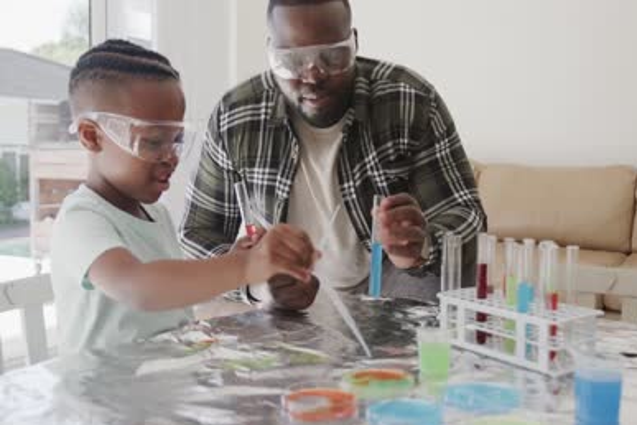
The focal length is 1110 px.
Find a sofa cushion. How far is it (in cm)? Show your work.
Pixel: (560, 205)
Endpoints: (479, 195), (632, 211)
Span in pixels = √((632 - 479)² + (211 - 195)²) = 154 px
Actual span ≈ 52.9 cm
Depth = focal length · actual span / span in pixels = 1110 · 52.9 / 154 = 381.3 cm
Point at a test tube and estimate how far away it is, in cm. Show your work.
Pixel: (525, 287)
Endpoints: (525, 356), (527, 239)
Span in pixels = √((527 - 525)² + (356 - 239)²) = 117 px
Actual span ≈ 16.3 cm
Depth = focal length · actual span / span in pixels = 1110 · 16.3 / 117 = 154.6 cm
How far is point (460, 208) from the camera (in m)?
2.163
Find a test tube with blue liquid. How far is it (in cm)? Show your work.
Pixel: (511, 289)
Endpoints: (509, 238), (511, 353)
Span in pixels = √((511 - 509)² + (353 - 238)²) = 115 px
Actual span ≈ 16.7 cm
Depth = focal length · actual span / span in pixels = 1110 · 16.7 / 115 = 161.2 cm
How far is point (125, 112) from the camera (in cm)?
176.9
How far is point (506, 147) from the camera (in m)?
4.265
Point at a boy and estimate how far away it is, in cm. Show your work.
Pixel: (127, 214)
Endpoints: (114, 40), (160, 330)
Span in pixels = √((160 - 114)² + (330 - 40)²) = 294 px
Actual span ≈ 46.0 cm
Depth = focal length · actual span / span in pixels = 1110 · 46.0 / 294 = 173.7 cm
